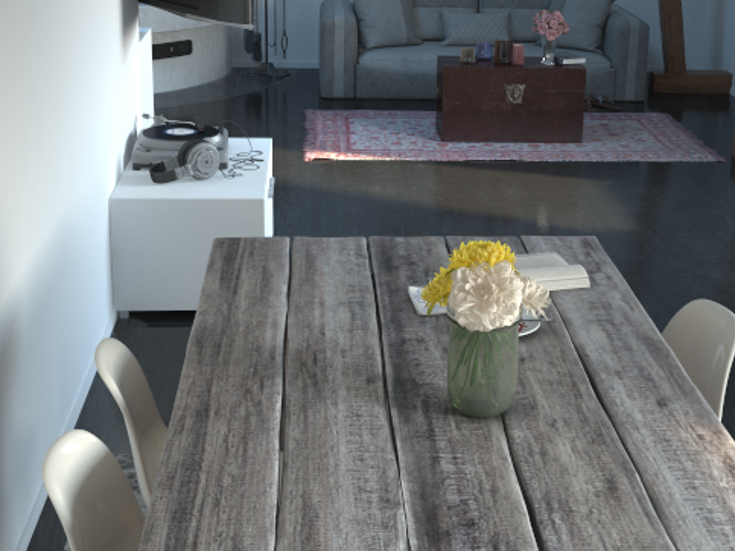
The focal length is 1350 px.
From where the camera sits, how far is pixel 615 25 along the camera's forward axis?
32.4ft

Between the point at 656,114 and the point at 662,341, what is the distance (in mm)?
6537

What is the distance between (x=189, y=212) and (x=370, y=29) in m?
4.91

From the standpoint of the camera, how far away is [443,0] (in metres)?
10.3

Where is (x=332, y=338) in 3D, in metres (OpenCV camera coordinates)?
(-0.08, 0.15, 3.20)

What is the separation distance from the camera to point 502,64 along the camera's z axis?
338 inches

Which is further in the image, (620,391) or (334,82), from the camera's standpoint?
(334,82)

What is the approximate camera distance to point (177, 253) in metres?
5.45

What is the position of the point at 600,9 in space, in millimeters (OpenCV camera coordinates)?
(1765, -2015, 10080)

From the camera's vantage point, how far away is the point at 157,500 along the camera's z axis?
8.06 feet

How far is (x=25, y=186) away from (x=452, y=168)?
4.42 meters

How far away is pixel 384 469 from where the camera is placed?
2.57 metres

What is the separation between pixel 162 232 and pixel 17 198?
1702mm

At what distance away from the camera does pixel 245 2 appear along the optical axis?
5668 millimetres

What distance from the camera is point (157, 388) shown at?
4877 mm

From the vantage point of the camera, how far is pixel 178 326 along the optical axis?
5.47 meters

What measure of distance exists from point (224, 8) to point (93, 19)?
0.87m

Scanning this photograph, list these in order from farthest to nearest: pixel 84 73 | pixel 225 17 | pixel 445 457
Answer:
pixel 225 17 → pixel 84 73 → pixel 445 457

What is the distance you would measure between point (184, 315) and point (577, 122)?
3.86m

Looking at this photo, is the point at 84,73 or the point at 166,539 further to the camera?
the point at 84,73

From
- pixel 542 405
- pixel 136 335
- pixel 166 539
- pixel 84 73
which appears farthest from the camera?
pixel 136 335

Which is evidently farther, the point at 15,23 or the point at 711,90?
the point at 711,90

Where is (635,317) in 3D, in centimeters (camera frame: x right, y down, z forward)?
(67, 11, 335)
